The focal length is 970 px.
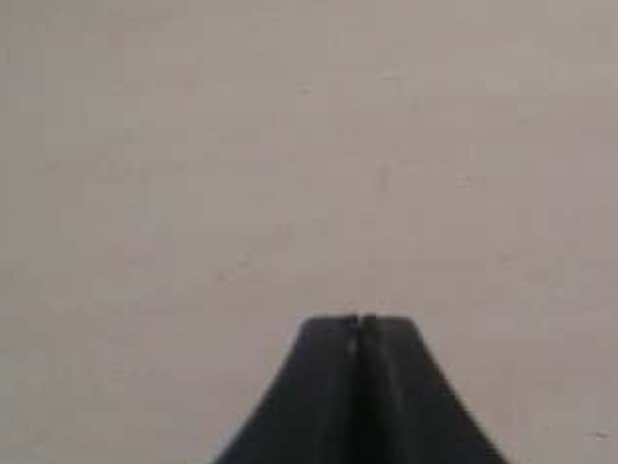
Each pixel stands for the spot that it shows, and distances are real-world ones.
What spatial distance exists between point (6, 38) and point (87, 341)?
24.8 centimetres

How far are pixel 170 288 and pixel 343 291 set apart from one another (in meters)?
0.067

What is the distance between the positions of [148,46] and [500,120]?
20.1cm

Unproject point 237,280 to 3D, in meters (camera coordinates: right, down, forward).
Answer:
(-0.028, 0.018, 0.382)

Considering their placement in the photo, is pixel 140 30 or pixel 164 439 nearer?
pixel 164 439

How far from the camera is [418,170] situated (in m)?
0.425

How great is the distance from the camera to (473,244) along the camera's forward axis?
386mm

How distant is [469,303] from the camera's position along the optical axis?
362 mm

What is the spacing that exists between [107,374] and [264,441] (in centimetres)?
27.4

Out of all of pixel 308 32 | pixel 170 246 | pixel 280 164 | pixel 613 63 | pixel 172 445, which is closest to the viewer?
pixel 172 445

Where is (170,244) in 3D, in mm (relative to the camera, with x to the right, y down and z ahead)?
(-56, 5, 401)

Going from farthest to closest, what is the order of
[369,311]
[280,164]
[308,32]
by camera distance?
[308,32] → [280,164] → [369,311]

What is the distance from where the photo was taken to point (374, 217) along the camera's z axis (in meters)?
0.404

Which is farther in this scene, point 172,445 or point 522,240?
point 522,240

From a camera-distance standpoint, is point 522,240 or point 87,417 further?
point 522,240

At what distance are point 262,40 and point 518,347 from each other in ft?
0.821

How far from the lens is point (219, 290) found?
14.89 inches

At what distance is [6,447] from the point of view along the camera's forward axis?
1.093 feet

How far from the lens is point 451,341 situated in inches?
13.76

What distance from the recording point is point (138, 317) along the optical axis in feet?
1.218

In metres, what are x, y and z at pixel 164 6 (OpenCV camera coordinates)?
(-0.085, -0.131, 0.560)

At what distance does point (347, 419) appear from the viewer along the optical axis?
9.4 centimetres

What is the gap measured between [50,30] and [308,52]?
15.2 cm
